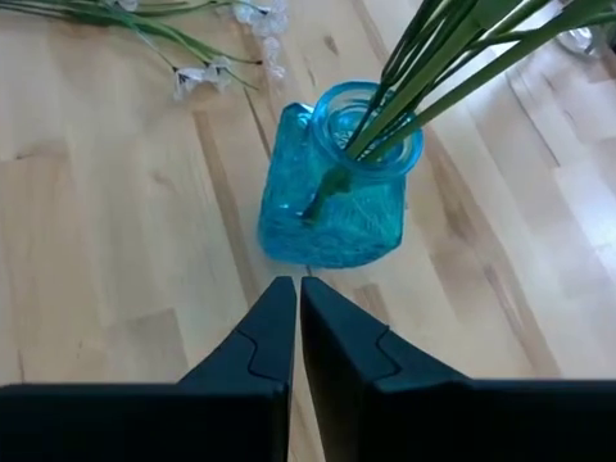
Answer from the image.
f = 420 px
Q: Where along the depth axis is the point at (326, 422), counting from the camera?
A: 85 millimeters.
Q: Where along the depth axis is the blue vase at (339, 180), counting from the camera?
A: 177 millimeters.
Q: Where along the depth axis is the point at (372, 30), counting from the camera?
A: 363 millimeters.
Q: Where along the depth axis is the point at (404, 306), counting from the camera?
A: 284 millimeters.
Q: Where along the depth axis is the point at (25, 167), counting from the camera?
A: 251 millimeters.
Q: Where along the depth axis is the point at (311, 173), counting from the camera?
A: 184 millimeters.
